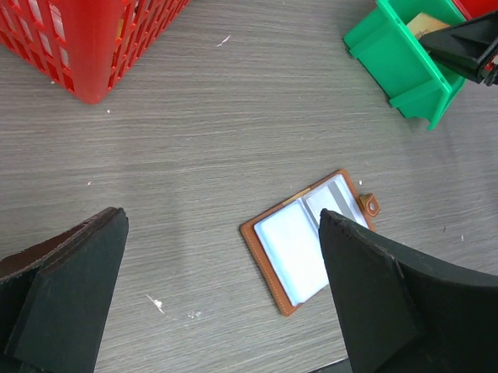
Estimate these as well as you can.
What distance along the pointing axis separates the jaws from the tan credit card at pixel (424, 23) (cm)? ~33.2 centimeters
What's the horizontal offset of the tan credit card at pixel (424, 23) from the tool tip in this view (cm)? right 25.6 centimeters
distance left right from fingers to the card holder at pixel (368, 204) (cm)? right 16.5 centimeters
Looking down the gripper's axis, how far ahead of the tips is the card holder at pixel (368, 204) (cm)? ~13.4 centimeters
